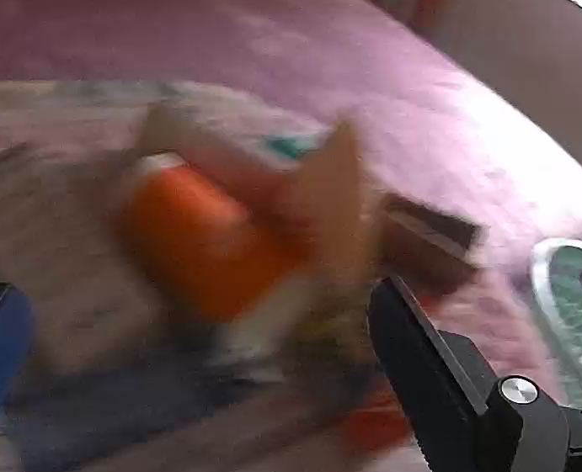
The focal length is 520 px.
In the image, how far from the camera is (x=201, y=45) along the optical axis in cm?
103.1

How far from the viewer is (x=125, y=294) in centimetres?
22.0

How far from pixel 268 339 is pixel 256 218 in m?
0.082

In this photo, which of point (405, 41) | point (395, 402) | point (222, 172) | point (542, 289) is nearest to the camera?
point (395, 402)

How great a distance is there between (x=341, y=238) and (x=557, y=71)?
6.690 feet

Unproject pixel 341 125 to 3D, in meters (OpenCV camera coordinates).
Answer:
(0.026, -0.056, 0.262)

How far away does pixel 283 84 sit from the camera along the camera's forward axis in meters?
1.006

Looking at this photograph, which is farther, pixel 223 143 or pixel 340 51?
pixel 340 51

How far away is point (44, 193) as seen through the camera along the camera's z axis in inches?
9.32

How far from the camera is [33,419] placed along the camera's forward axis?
165 mm

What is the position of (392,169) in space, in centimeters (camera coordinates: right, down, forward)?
(18.1, -11.3, 90.5)

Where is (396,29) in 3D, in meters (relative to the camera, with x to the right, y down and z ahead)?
(0.390, -0.706, 1.707)

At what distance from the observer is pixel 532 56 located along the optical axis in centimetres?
193.8

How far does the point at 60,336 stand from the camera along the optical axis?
0.204 meters

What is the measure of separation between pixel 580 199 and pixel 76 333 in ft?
4.190

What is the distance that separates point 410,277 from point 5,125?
1.001 feet

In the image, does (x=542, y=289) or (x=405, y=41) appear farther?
(x=405, y=41)

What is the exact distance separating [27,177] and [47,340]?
0.291ft

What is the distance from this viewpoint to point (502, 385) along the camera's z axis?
8.2 cm

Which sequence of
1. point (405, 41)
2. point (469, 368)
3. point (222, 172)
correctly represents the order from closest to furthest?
point (469, 368)
point (222, 172)
point (405, 41)

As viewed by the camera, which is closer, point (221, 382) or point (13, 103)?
point (221, 382)

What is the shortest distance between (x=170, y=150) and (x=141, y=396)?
0.177 m

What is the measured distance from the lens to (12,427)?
0.160 m
